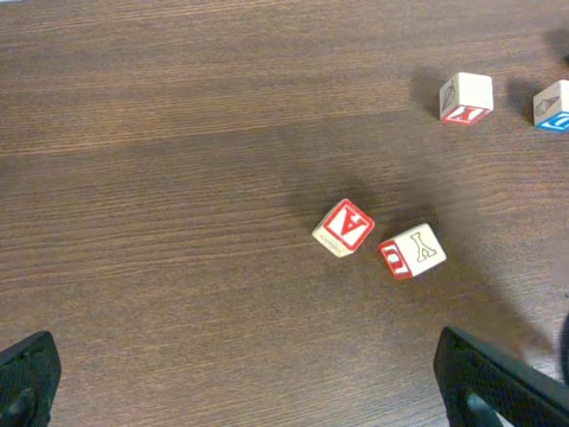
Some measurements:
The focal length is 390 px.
[INFO] distance between the point at 516,249 and the point at 551,292 (centimetres): 4.4
[INFO] measured depth of the point at 543,371 (centimetres): 31.9
[INFO] sensor-to-point at 123,405 distance (centimetres): 25.7
[INFO] nearer to lens (the point at 299,141 / the point at 56,214): point at 56,214
[INFO] extra camera distance the point at 516,249 compared to the point at 36,318 (centimetres): 8.2
[INFO] the point at 551,292 depth (from camera) (centimetres): 33.7
[INFO] real distance the point at 56,214 to the point at 123,405 (centimetres): 14.9
